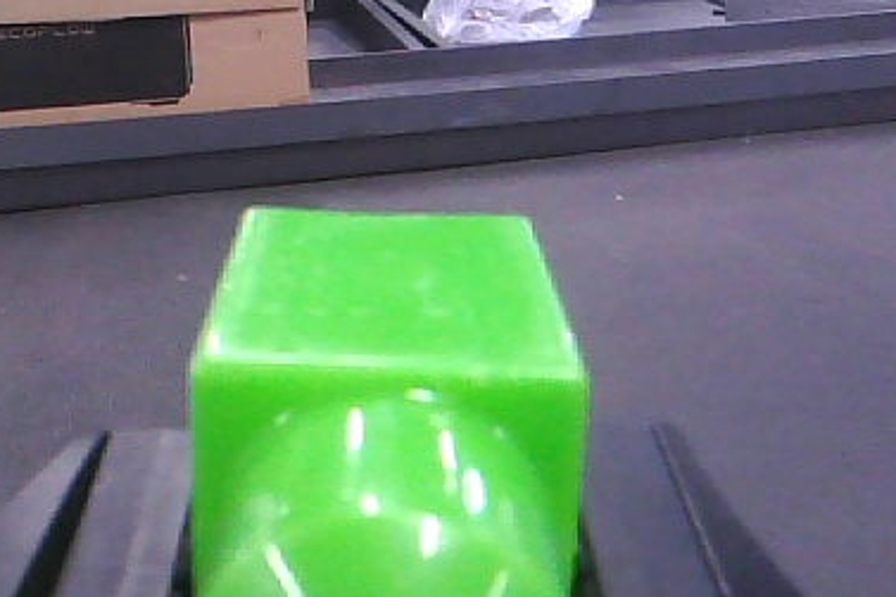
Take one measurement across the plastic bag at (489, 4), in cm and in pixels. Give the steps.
Physical span ~ 24.7 cm
Edge pixels: (428, 4), (592, 4)
Apparent span = 592 - 428 = 164 px
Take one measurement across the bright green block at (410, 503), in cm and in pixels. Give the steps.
Physical span ~ 2.9 cm
Edge pixels: (195, 498), (577, 508)
Apparent span = sqrt((577 - 195)**2 + (508 - 498)**2) = 382 px
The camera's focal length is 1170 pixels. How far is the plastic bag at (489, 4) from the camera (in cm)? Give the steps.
Depth = focal length * physical span / apparent span = 1170 * 24.7 / 164 = 176.2 cm
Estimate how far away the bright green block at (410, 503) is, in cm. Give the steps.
Depth = focal length * physical span / apparent span = 1170 * 2.9 / 382 = 8.9 cm
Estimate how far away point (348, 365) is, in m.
0.088
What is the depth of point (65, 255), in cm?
89.7
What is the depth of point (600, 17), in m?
1.867
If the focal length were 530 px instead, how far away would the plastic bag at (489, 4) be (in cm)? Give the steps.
Depth = focal length * physical span / apparent span = 530 * 24.7 / 164 = 79.8 cm
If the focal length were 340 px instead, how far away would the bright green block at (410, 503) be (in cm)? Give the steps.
Depth = focal length * physical span / apparent span = 340 * 2.9 / 382 = 2.6 cm
